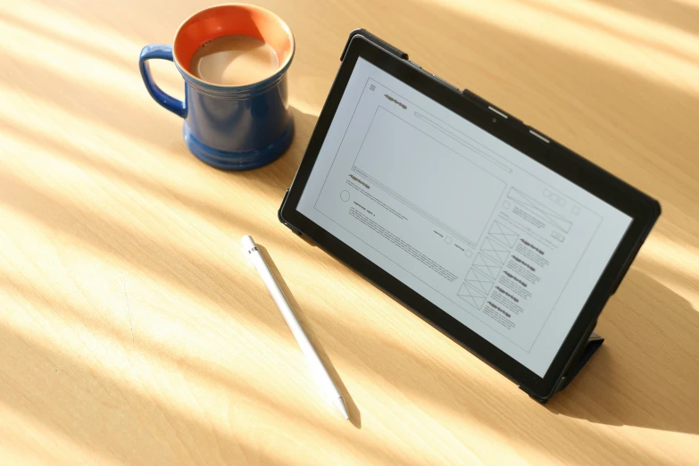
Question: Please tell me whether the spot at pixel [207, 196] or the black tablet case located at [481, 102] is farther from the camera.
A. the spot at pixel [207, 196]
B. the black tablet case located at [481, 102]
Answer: A

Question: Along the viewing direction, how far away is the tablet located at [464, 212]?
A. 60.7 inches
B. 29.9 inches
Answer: B

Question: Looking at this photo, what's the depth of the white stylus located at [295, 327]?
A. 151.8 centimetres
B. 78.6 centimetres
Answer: B

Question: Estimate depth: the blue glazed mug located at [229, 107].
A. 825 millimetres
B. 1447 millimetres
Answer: A

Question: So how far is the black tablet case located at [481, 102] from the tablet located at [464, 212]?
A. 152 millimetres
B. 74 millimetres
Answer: B

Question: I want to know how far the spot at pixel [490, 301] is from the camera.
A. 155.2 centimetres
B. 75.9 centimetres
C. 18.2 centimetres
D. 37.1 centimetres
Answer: B

